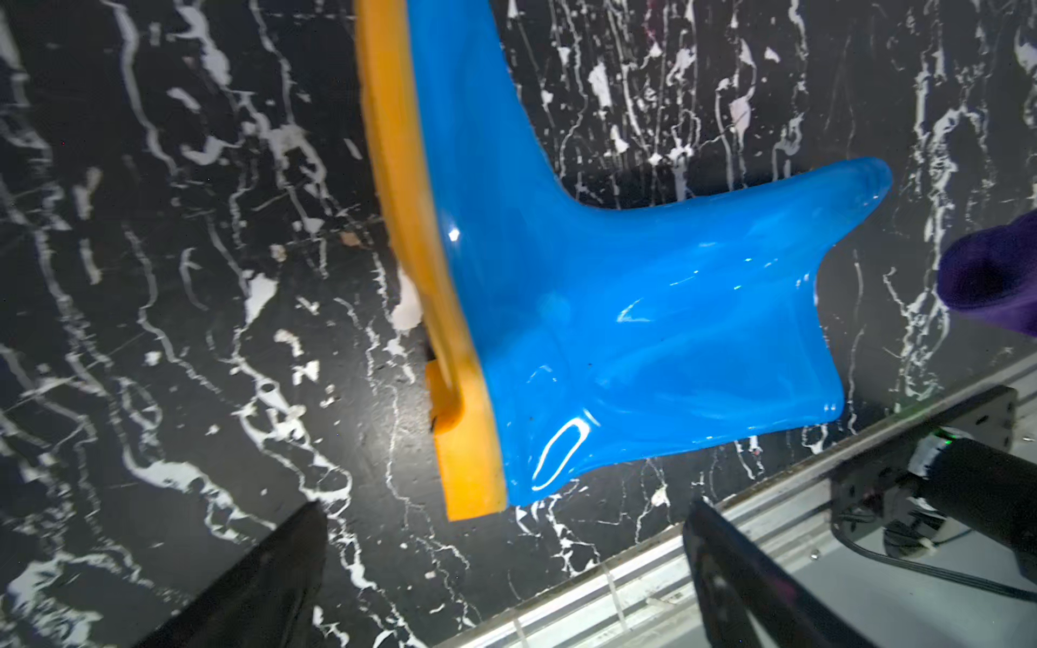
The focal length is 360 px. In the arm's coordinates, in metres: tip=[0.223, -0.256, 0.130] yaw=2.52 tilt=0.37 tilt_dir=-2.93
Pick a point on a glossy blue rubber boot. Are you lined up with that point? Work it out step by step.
Glossy blue rubber boot: at (642, 318)
Going straight down, the gripper lands at: (474, 427)
Gap right in the picture: about 0.108 m
Gap up in the picture: about 0.026 m
Picture right, in the arm's axes = (cos(yaw), sin(yaw)) = (cos(2.52), sin(2.52)) = (-0.813, 0.582)
Picture up, in the arm's axes = (-sin(yaw), cos(yaw)) = (-0.582, -0.813)
Move = gap right * picture right + gap up * picture up = 0.108 * (-0.813, 0.582) + 0.026 * (-0.582, -0.813) = (-0.103, 0.042) m
Target = tip + move = (0.223, -0.256) + (-0.103, 0.042) = (0.120, -0.214) m
Distance to move = sqrt((-0.103)^2 + 0.042^2) = 0.111 m
Lined up (within 0.02 m)? 0.111 >= 0.02, so no
